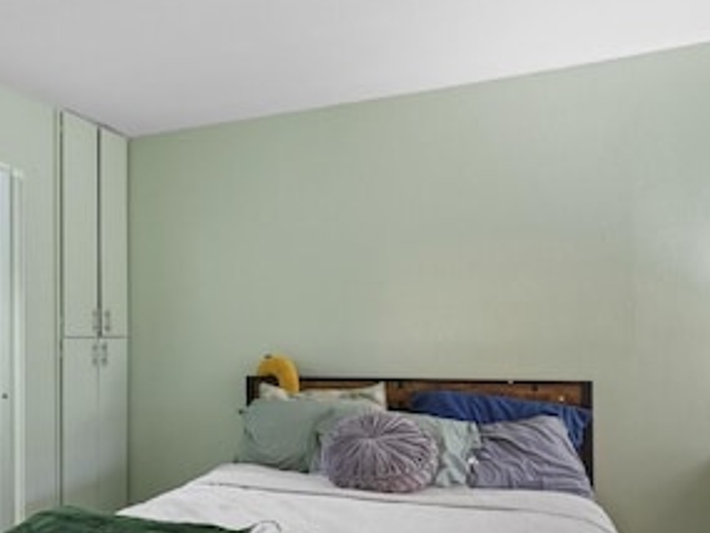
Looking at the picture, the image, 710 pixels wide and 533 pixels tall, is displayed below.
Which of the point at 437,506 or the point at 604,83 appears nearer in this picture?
the point at 437,506

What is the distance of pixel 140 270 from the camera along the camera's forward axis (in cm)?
398

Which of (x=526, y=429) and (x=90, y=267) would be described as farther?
(x=90, y=267)

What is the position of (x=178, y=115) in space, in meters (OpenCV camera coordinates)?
(-1.02, -0.85, 3.76)

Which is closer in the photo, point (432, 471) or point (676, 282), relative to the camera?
point (432, 471)

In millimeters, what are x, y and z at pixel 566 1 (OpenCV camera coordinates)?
(721, -961, 2925)

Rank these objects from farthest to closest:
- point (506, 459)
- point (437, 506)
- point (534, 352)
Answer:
point (534, 352) → point (506, 459) → point (437, 506)

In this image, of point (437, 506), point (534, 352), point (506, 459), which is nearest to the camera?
point (437, 506)

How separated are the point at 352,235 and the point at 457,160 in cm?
61

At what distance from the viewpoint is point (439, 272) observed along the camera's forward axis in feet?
11.8

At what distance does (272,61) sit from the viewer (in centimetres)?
316

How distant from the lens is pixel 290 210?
12.5 feet

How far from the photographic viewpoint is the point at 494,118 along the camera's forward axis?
363 cm

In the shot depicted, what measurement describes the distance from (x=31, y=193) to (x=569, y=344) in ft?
8.97

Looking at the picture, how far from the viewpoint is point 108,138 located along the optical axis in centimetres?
389

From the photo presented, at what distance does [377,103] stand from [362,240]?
28.2 inches

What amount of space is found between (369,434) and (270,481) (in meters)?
0.45

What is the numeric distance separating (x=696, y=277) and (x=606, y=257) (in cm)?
34

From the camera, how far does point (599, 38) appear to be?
10.8 feet

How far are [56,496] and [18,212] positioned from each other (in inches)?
60.0

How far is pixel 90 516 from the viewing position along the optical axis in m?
1.72

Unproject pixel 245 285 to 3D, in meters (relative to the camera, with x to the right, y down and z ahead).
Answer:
(-0.65, 0.11, 3.81)

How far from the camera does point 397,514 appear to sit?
2286 mm
